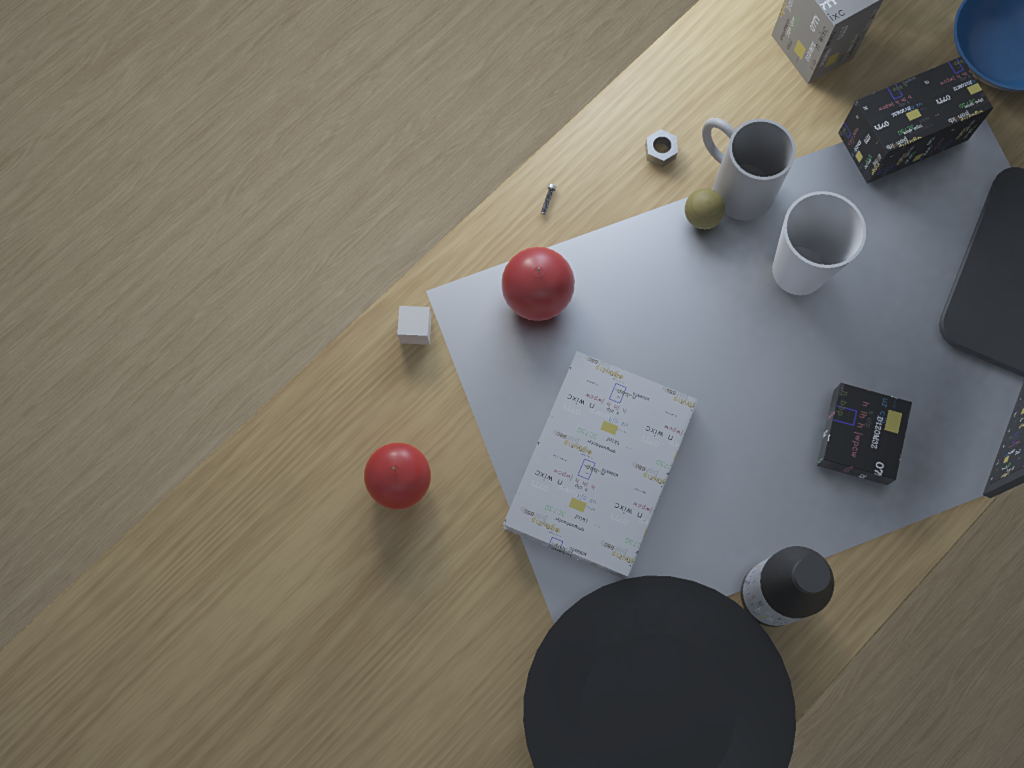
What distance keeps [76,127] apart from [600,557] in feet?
4.81

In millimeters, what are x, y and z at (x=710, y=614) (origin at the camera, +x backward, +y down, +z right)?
(-1178, 223, 192)

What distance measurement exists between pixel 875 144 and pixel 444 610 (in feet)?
2.12

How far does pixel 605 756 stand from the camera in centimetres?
115.3

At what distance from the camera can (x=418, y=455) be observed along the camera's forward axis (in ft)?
3.89

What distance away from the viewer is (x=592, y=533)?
118.5cm

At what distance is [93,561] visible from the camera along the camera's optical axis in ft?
6.48

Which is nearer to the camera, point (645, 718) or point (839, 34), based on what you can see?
point (645, 718)

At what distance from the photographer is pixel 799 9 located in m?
1.28

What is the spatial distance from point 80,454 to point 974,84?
1480 millimetres

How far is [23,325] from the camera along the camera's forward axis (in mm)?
2084

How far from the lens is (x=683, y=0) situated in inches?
88.60

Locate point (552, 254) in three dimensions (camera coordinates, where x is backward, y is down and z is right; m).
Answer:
(-1.227, -0.130, 0.041)

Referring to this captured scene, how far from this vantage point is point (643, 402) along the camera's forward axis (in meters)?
1.22

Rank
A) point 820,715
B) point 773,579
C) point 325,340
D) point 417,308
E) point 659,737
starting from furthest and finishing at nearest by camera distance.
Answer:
point 325,340, point 820,715, point 417,308, point 659,737, point 773,579

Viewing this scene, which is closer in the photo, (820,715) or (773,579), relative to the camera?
(773,579)

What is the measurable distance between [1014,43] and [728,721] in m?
0.81
